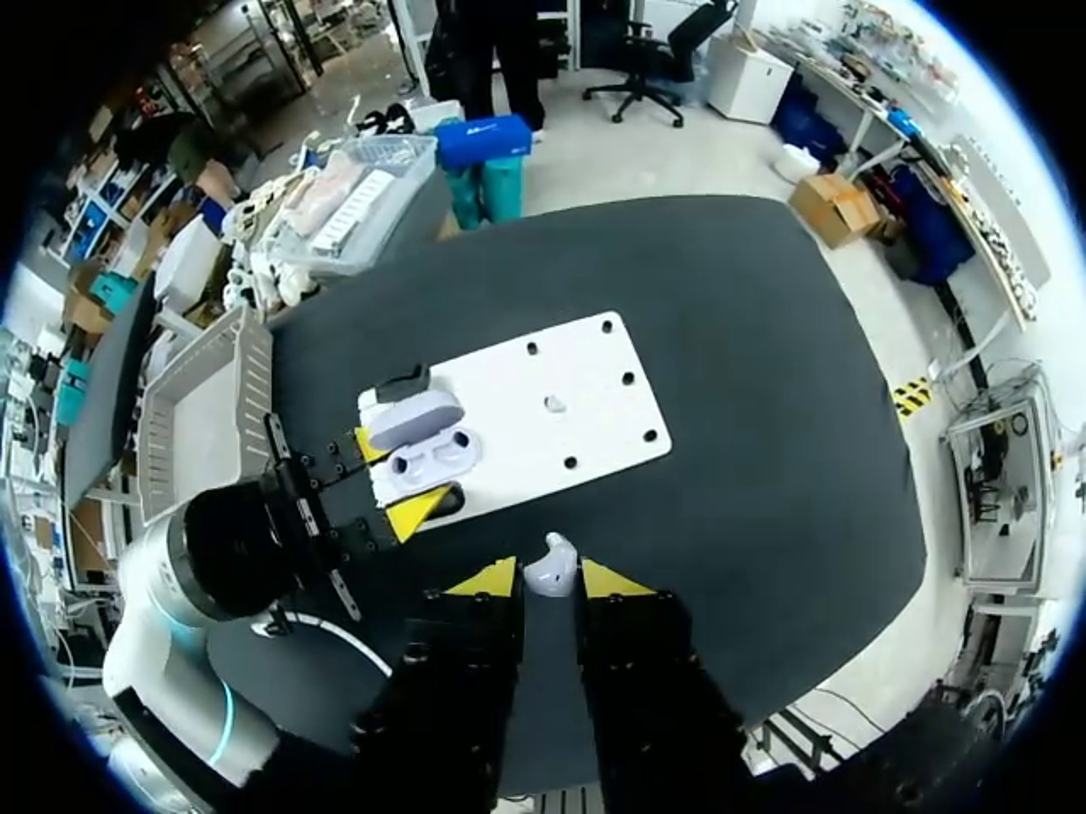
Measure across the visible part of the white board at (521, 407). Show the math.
Actual size: about 15.8 cm
Edge pixels: (500, 345), (550, 493)
Size in the image = sqrt((550 - 500)^2 + (493 - 345)^2) = 156 px
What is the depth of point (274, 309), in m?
0.675
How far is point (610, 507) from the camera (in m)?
0.330
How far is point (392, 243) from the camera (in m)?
0.584
